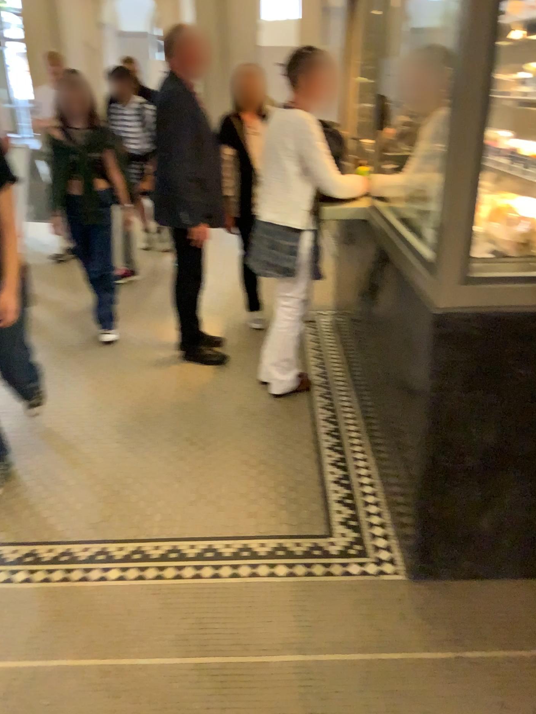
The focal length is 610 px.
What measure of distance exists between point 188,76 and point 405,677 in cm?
287

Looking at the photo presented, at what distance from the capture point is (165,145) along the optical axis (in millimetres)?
3122

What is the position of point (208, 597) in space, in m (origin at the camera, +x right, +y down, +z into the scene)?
(-0.19, 0.77, 1.95)

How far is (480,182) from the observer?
1.96m

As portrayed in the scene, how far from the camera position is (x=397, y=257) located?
76.8 inches

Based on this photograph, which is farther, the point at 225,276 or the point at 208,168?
the point at 225,276

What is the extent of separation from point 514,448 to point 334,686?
849mm

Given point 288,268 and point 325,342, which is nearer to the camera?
point 288,268

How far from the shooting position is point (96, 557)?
2.12 m

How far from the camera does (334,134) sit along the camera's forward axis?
110 inches

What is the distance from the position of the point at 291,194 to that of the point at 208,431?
1.16 metres

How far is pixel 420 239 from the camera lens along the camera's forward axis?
196cm

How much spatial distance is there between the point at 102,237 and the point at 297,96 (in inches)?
71.1

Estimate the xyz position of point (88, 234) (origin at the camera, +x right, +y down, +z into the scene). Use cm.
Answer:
(-116, -79, 391)

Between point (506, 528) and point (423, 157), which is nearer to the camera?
point (506, 528)

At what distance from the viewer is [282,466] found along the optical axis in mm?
2614

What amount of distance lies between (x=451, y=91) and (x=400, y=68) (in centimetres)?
124

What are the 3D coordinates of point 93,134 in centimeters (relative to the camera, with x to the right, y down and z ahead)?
(-111, -142, 386)

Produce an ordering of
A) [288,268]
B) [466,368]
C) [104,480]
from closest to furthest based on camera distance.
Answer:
[466,368] < [104,480] < [288,268]

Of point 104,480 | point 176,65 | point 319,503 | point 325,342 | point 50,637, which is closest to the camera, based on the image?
point 50,637

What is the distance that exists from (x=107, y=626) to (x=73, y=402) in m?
1.53

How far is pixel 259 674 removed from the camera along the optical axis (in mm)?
1686

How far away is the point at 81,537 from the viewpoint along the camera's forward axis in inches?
87.3
